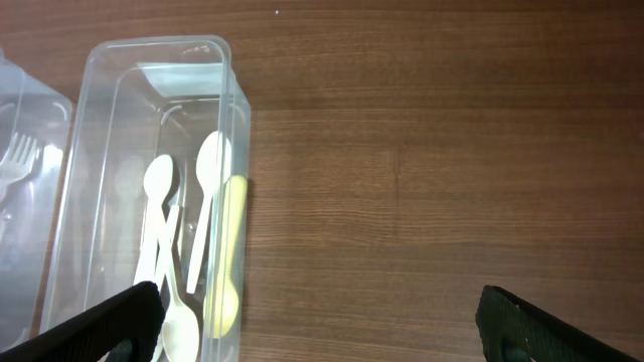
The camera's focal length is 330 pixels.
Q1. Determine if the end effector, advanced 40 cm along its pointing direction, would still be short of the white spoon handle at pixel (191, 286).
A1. Nope.

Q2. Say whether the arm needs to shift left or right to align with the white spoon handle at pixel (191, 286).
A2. Left.

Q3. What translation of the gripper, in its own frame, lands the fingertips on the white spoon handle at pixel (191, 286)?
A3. Left 13.1 cm, then down 16.6 cm, then forward 18.5 cm.

